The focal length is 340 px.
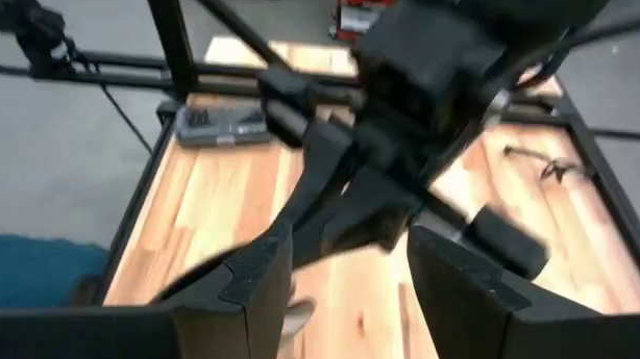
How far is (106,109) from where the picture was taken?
5.203 feet

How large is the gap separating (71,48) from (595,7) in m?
0.758

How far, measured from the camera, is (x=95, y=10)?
2.039 meters

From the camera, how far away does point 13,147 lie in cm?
142.1

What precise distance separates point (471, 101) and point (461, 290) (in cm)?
9.0

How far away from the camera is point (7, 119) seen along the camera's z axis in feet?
4.932

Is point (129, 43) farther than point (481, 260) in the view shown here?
Yes

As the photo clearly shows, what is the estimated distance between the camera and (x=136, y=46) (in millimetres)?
1875

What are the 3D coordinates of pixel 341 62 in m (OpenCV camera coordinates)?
(0.045, -0.244, 0.705)

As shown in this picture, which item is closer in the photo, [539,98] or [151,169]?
[151,169]

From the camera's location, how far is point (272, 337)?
80 millimetres

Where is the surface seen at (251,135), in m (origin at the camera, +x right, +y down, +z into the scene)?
(-0.110, -0.071, 0.546)

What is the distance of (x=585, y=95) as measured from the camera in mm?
1986

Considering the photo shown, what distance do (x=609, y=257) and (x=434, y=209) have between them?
506 mm

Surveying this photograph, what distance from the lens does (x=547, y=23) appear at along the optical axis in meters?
0.125

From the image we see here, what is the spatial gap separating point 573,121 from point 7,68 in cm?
233.6

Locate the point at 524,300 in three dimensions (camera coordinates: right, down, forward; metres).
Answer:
(0.038, 0.022, 0.061)

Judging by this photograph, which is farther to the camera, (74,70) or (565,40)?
(74,70)

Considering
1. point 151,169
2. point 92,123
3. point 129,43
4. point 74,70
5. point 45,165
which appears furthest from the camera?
point 129,43

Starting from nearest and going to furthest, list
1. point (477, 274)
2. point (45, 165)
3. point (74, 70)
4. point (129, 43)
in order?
point (477, 274), point (74, 70), point (45, 165), point (129, 43)

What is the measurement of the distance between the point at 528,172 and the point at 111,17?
2.376m

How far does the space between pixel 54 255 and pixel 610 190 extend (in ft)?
3.004

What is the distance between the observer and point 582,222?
1.718 ft
